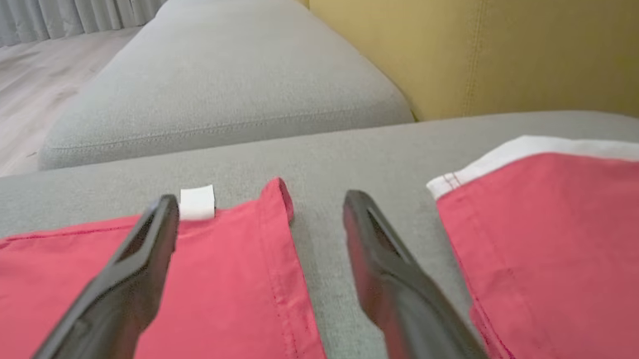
- the point at <363, 257> range from camera: 3.6 in
- the point at <181, 317> z distance from camera: 7.8 in
- the point at <39, 222> behind the point at <102, 331> (depth): 8.3 in
- the point at <93, 58> ↔ the point at <39, 222> distance: 100.4 in
- range to the point at <93, 58>: 93.4 in
- depth of the point at <89, 49>: 102.7 in
